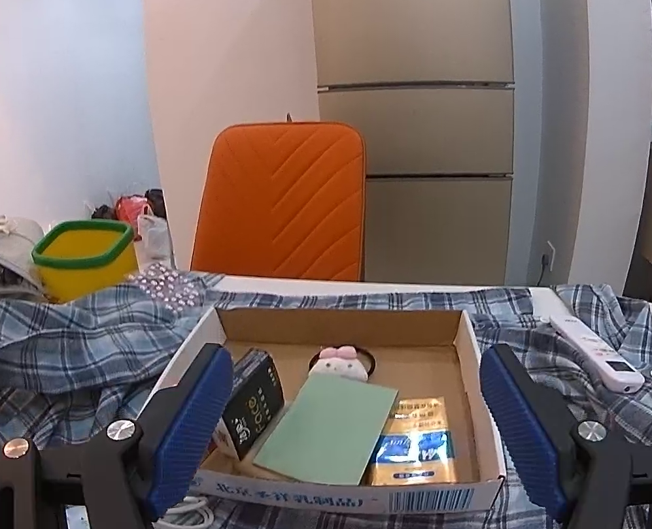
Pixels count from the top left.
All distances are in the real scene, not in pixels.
The distance from pixel (532, 5) to pixel (55, 457) is 168.3 cm.
The estimated depth of pixel (440, 155) from the camera is 97.9 cm.
The estimated depth of pixel (532, 5) from the camera is 112.7 cm.
From the camera's viewpoint, the closer of pixel (318, 17) and pixel (55, 457) is pixel (55, 457).
The distance from the camera to pixel (613, 403) is 22.5 cm.
Going straight from pixel (613, 403) to pixel (440, 155) covers 85.1 cm.
From the lens, pixel (269, 469) is about 22.8 cm away.
In this image, the depth of pixel (82, 365) is roughly 30.2 cm.
